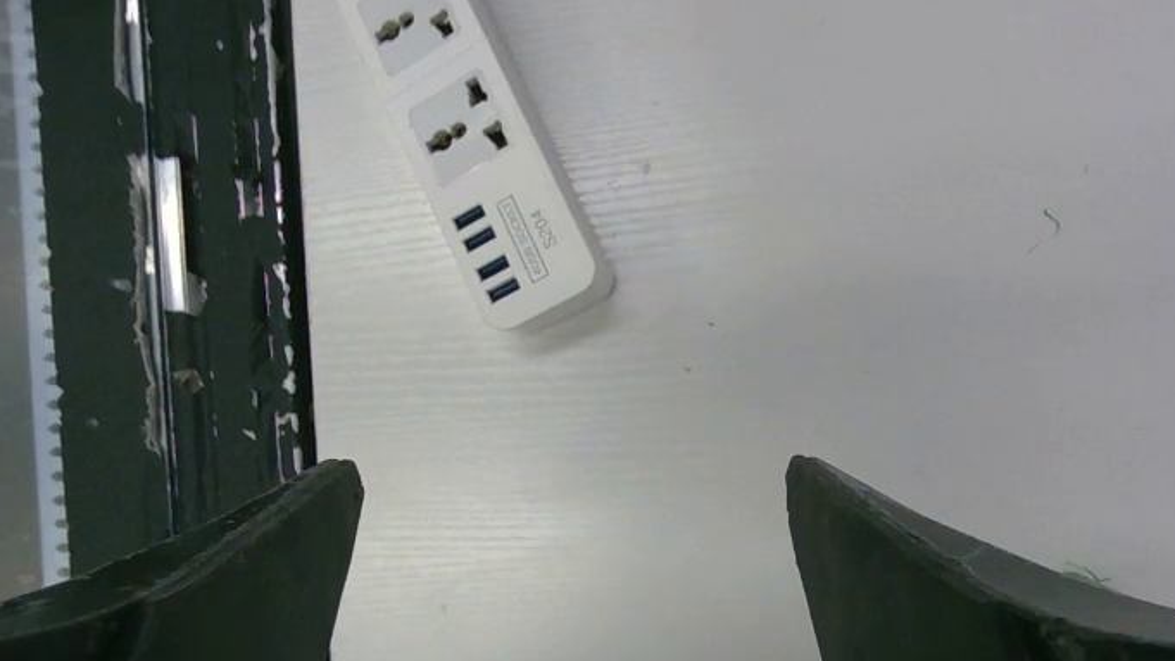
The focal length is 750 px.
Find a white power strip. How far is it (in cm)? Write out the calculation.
Location: (501, 195)
Edge pixels: (414, 165), (533, 109)
Size in the image = √((533 − 414)² + (165 − 109)²) = 132 px
Physical size ≈ 5.0 cm
Distance from the camera = focal length × physical size / size in the image = 750 × 5.0 / 132 = 28.4 cm
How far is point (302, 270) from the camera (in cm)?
32.7
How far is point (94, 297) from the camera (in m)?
0.335
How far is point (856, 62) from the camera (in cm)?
29.8
